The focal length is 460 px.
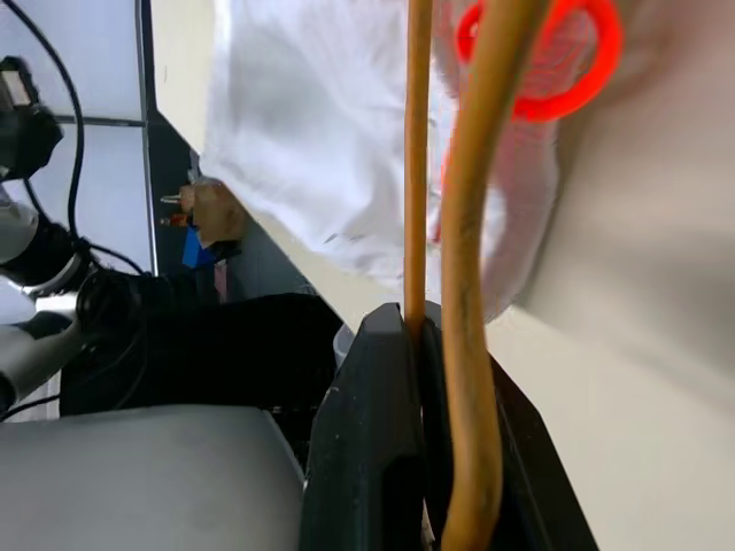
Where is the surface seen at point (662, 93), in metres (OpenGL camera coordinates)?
(0.077, 0.047, -0.116)

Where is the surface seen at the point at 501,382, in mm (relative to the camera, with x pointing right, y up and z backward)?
(22, -16, -70)

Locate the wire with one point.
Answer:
(470,287)

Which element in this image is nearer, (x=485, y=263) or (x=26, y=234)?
(x=485, y=263)

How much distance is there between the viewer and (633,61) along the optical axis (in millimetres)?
118

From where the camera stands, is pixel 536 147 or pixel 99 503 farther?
pixel 99 503

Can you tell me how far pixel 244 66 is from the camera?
0.970 feet

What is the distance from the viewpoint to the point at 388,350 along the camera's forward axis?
73 millimetres

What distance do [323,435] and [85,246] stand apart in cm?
42.3

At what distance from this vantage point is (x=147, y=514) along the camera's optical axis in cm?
26.9

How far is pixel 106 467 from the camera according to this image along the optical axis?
0.975ft

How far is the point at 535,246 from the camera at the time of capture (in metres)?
0.15

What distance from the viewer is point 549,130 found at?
0.14 m

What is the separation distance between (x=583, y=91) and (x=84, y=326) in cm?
44.5

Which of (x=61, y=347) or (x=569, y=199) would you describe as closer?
(x=569, y=199)

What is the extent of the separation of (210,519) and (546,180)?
264 millimetres

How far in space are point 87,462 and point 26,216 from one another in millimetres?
191

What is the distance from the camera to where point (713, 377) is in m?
0.11
